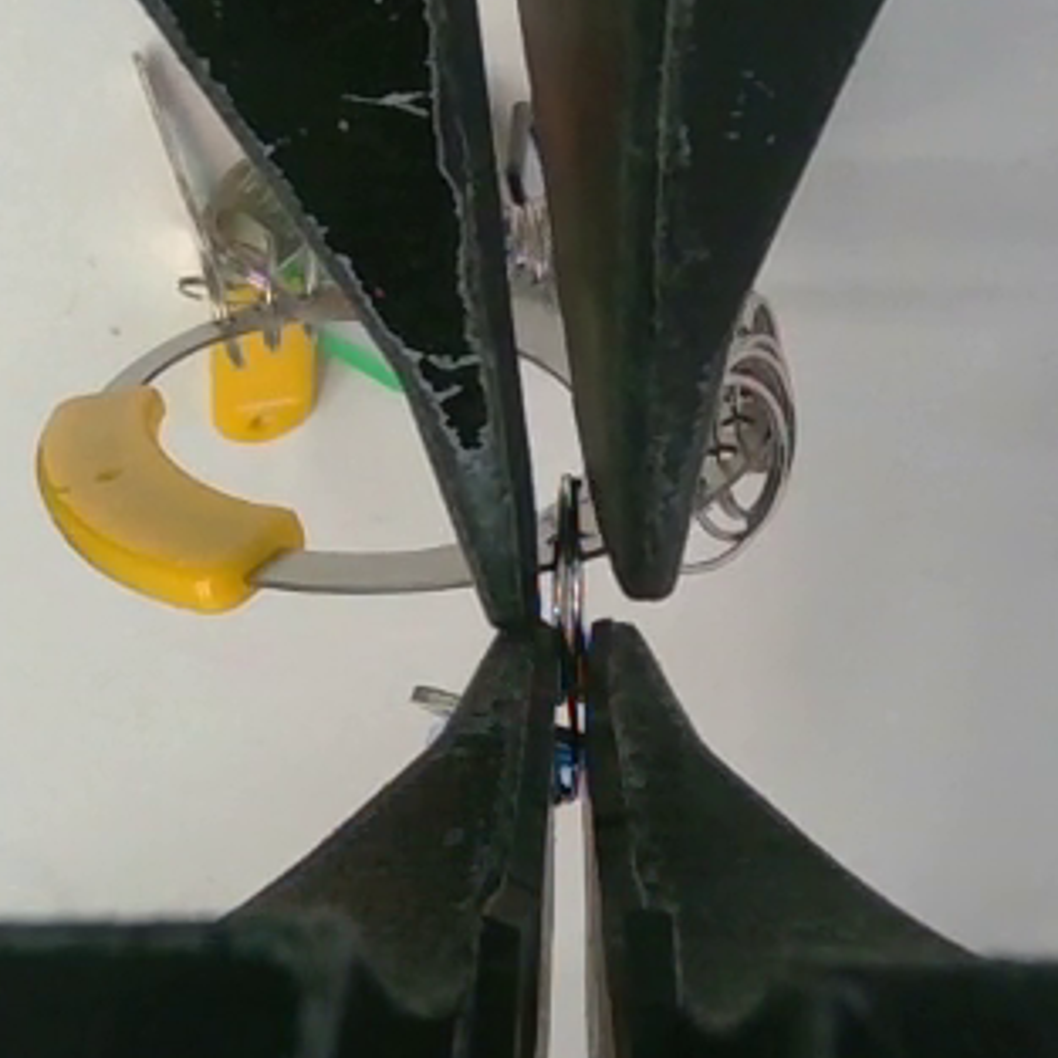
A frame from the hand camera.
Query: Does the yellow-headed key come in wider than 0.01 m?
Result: Yes
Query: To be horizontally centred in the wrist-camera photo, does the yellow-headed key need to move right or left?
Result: Right
